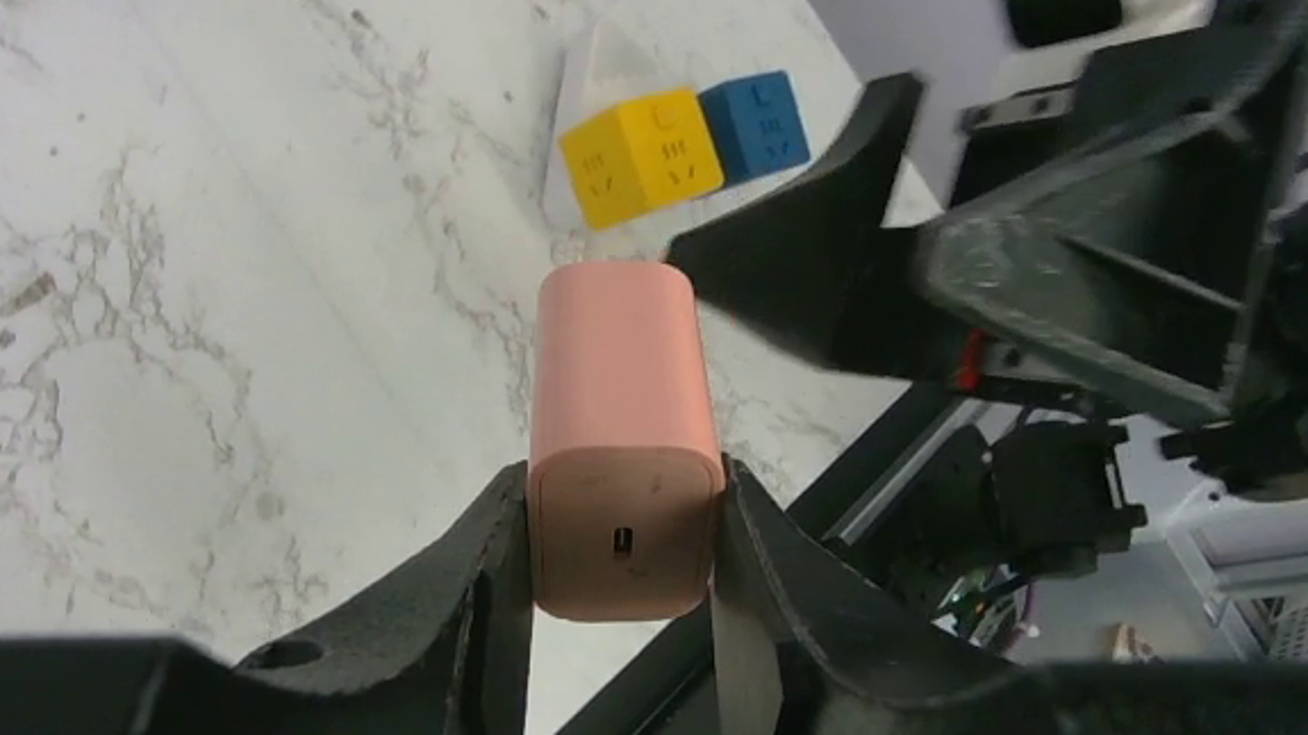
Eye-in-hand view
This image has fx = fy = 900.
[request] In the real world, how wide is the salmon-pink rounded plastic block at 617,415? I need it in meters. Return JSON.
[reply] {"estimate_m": 0.026}
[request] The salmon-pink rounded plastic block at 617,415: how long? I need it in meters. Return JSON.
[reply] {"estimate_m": 0.059}
